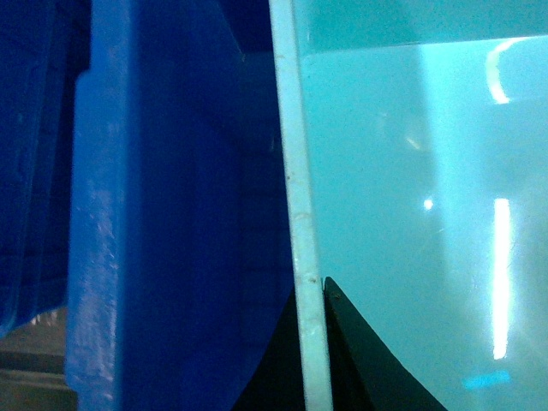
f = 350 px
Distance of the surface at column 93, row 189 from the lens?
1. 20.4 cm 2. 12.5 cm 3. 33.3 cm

2

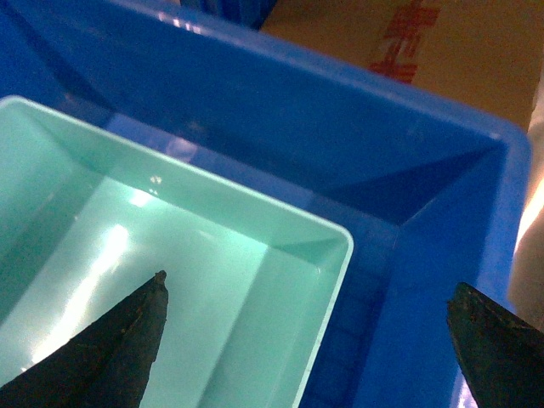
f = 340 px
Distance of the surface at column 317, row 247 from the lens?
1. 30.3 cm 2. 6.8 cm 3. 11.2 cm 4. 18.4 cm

1

